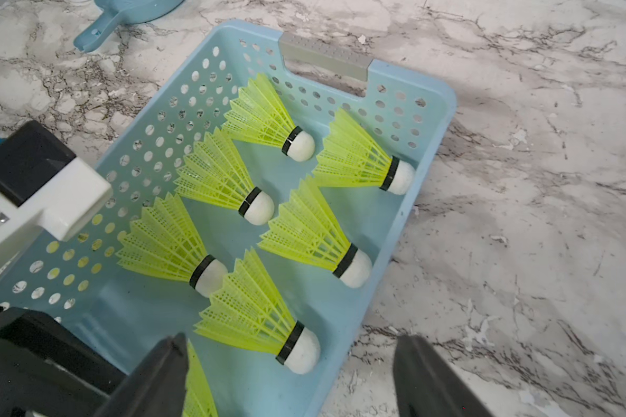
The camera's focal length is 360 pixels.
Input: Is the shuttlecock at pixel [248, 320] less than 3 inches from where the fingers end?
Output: No
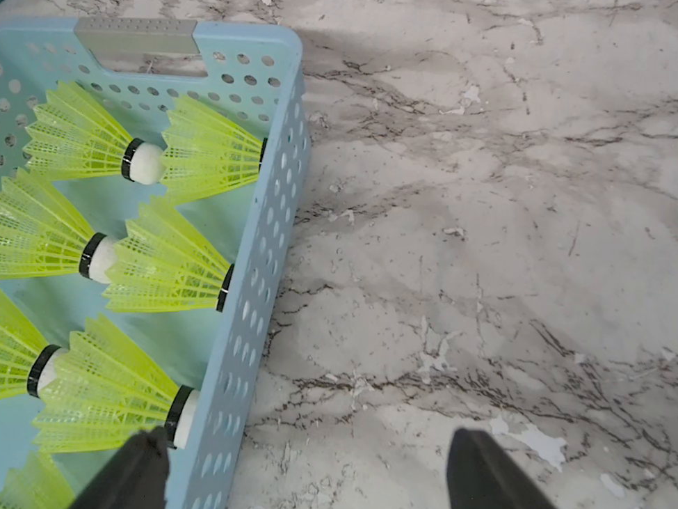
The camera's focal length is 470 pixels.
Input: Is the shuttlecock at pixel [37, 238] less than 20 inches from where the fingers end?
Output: Yes
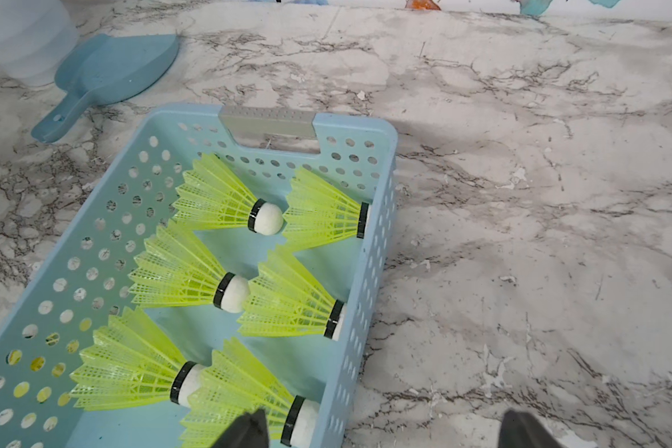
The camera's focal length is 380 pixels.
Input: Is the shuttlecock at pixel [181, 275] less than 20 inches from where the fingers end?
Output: Yes
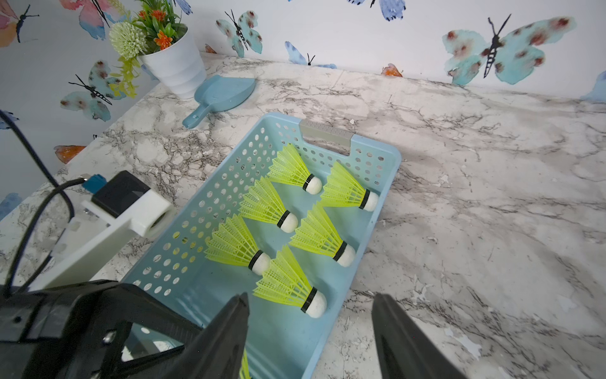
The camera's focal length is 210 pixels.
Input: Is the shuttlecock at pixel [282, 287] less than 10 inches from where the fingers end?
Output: Yes
